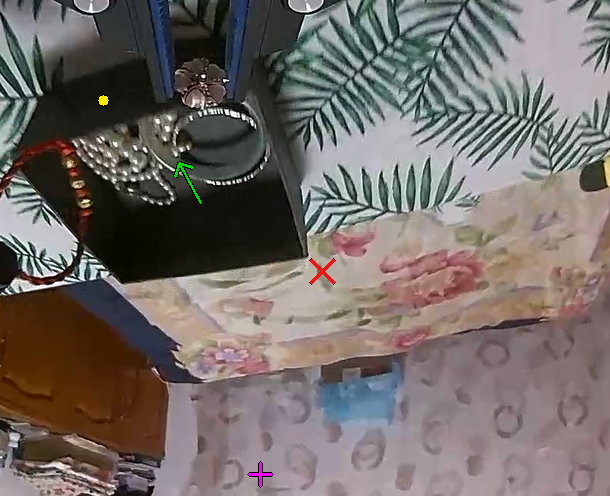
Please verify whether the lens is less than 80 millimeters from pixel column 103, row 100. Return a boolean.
false
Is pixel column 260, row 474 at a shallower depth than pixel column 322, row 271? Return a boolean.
false
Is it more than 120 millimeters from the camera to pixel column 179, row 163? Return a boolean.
true
